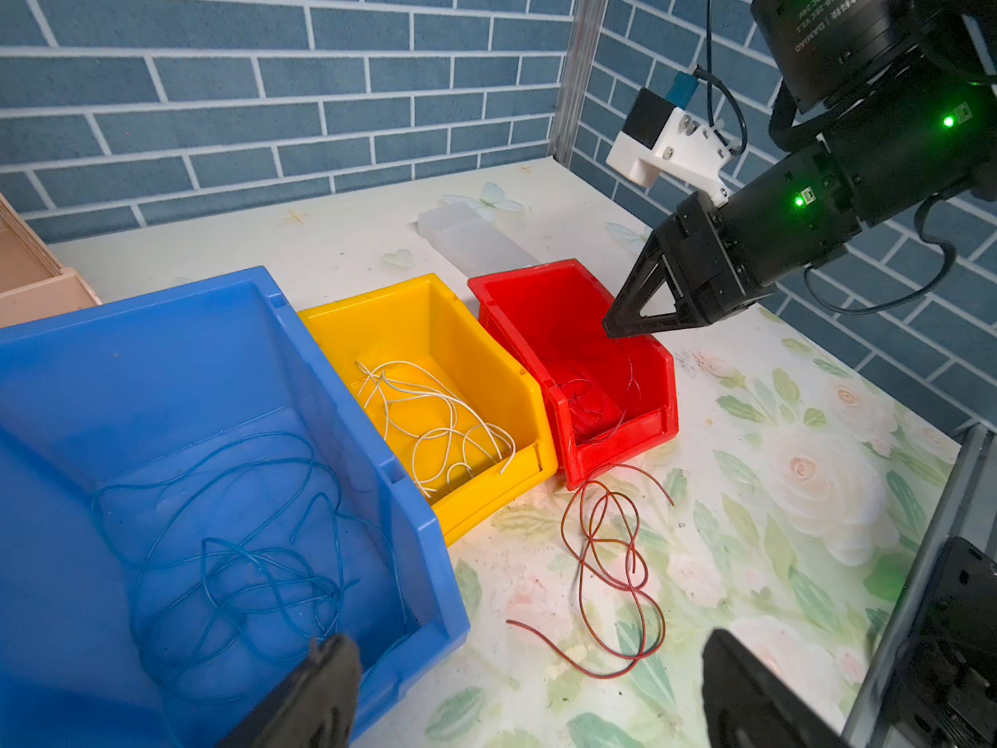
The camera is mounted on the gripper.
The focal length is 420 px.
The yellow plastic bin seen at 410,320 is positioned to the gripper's left.
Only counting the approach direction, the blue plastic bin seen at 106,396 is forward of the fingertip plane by 15.6 cm.
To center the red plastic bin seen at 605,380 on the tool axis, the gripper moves 7.4 cm right and 7.8 cm down.
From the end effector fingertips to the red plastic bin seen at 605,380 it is 32.1 cm.
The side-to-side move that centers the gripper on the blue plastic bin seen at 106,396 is 24.4 cm left.
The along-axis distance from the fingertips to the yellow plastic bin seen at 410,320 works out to 27.8 cm.
